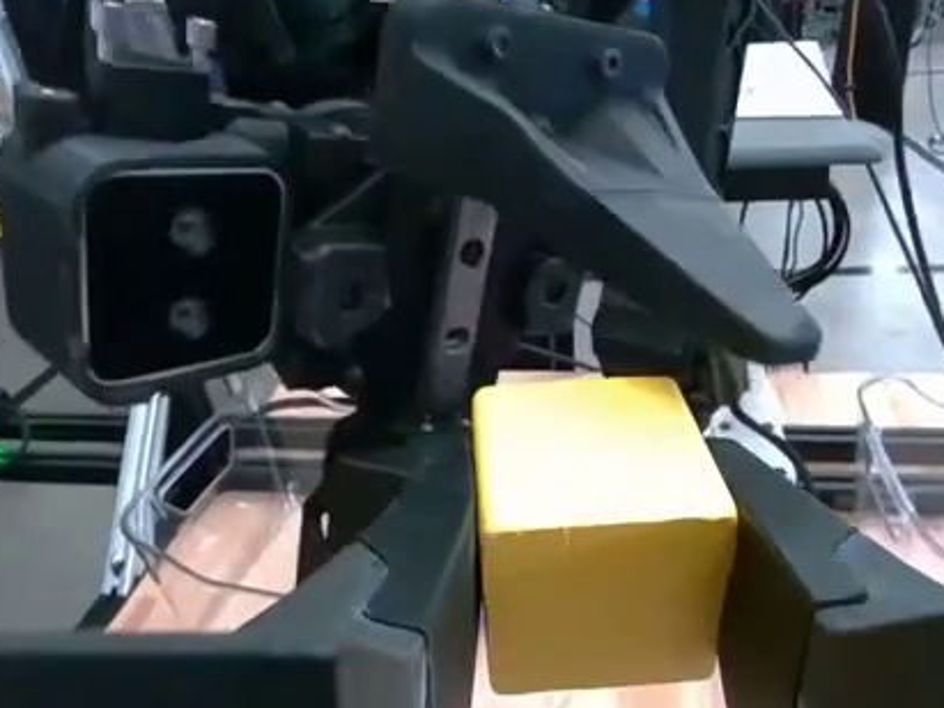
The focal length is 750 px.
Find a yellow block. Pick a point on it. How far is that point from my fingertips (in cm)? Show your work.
Where the fingertips would meet: at (565, 485), depth ≈ 10.9 cm
Yellow block: at (600, 486), depth ≈ 8.7 cm
Forward = object depth - fingertip depth = 8.7 - 10.9 = -2.2 cm
Right of the fingertips ≈ 0.2 cm
Down from the fingertips ≈ -0.4 cm
Total distance = √(forward² + right² + down²) = √((-2.2)² + 0.2² + (-0.4)²) = 2.2 cm
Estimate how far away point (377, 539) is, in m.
0.077
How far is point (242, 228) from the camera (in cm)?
15.0
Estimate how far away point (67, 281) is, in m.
0.132
